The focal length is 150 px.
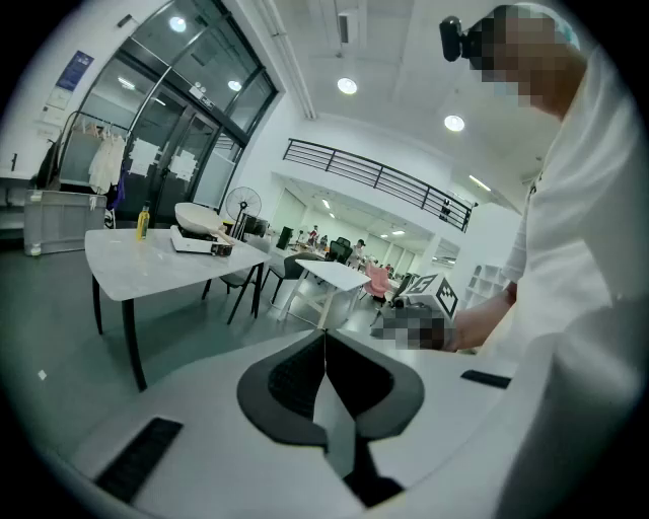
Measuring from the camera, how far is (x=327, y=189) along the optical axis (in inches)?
164.91

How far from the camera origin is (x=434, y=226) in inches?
145.16

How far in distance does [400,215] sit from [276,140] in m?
4.168

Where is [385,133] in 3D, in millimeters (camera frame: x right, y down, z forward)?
(1934, -3886, 3734)

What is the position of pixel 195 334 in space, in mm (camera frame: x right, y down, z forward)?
(-1041, 612, 958)

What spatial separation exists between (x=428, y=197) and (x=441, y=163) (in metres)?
1.297

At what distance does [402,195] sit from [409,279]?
92.46 inches

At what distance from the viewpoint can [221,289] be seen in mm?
1689

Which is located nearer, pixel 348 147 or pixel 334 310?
pixel 334 310

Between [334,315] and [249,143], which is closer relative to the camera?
[334,315]

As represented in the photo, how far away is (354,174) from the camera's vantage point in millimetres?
4008

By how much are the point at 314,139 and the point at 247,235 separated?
3692 millimetres

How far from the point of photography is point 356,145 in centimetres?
394.5

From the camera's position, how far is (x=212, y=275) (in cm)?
60.9

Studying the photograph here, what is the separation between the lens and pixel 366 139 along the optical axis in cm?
388.1

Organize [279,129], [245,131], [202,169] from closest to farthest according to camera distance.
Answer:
[202,169], [245,131], [279,129]

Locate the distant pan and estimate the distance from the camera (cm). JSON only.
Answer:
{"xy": [198, 215], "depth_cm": 79.9}

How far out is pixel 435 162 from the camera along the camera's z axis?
3.574 m
